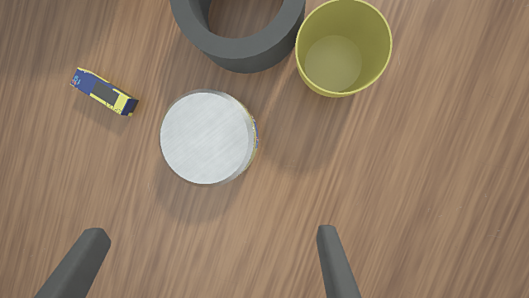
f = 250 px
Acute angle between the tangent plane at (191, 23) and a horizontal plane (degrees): 0
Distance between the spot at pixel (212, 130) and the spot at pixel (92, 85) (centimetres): 13.2
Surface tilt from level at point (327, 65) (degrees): 0
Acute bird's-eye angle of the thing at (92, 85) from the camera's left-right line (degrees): 30
